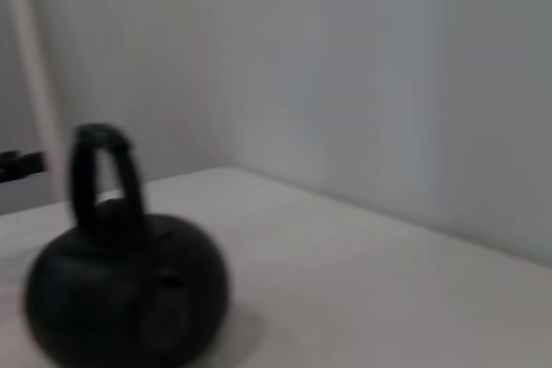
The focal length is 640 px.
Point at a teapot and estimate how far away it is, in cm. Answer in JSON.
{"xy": [125, 297], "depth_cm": 38.0}
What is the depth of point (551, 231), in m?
0.543
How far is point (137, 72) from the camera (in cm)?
109.5
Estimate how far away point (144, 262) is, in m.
0.392
